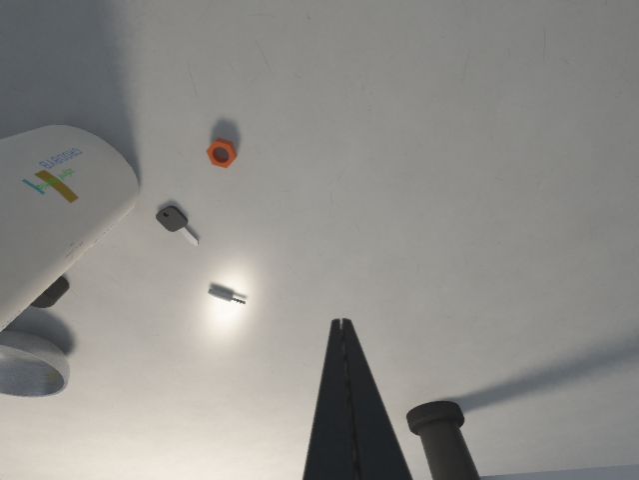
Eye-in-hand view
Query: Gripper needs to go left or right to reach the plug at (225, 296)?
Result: Left.
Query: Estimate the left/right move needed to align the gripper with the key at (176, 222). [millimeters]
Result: Left: 120 mm.
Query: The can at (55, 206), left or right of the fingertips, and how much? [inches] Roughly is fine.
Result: Left: 5 in.
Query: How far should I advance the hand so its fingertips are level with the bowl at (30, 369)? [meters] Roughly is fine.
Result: 0.08 m.
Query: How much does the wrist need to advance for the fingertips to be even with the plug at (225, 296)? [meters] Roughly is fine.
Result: 0.10 m.
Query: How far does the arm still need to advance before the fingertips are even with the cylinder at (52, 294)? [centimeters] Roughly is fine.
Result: 8 cm.
